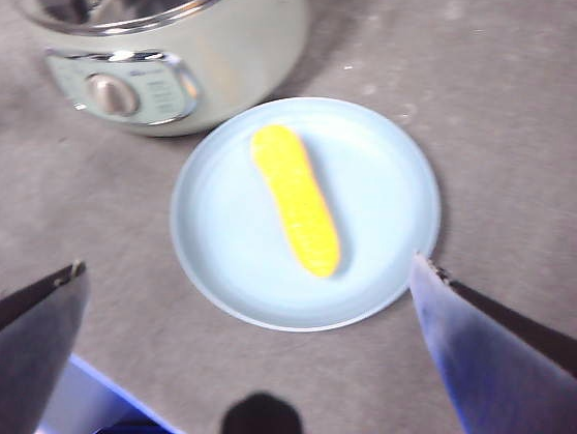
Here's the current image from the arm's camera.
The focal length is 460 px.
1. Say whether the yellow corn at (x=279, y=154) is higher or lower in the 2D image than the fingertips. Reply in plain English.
The yellow corn at (x=279, y=154) is higher in the 2D image.
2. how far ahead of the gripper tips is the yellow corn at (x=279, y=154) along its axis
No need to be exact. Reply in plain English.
Roughly 0.23 metres.
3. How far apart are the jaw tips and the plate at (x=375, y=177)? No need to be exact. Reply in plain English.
My estimate: 0.26 metres.
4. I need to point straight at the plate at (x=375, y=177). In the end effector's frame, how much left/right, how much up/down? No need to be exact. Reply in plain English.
Go 0.10 metres right and 0.06 metres down.
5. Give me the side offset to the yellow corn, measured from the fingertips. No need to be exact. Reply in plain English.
My estimate is 0.02 metres right.
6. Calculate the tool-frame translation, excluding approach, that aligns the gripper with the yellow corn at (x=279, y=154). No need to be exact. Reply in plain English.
Move 0.02 metres right and 0.04 metres down.
